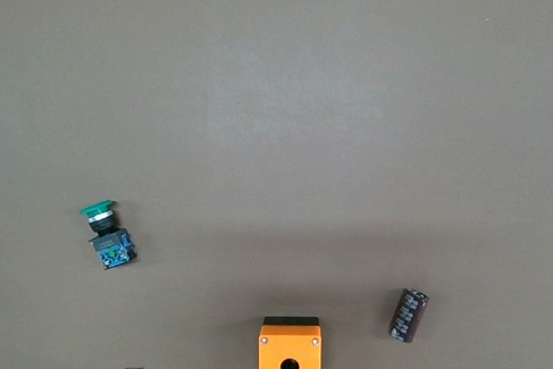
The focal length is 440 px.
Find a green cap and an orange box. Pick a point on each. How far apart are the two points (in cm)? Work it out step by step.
Green cap: pixel (97, 209), depth ≈ 51.0 cm
Orange box: pixel (291, 341), depth ≈ 50.9 cm
Offset across the image ≈ 27.3 cm
Depth offset = 51.0 - 50.9 = 0.1 cm
Distance = √(offset across the image² + depth offset²) = √(27.3² + 0.1²) = 27.3 cm
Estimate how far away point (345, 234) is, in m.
0.55
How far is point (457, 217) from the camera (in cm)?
54.5
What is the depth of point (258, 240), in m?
0.55
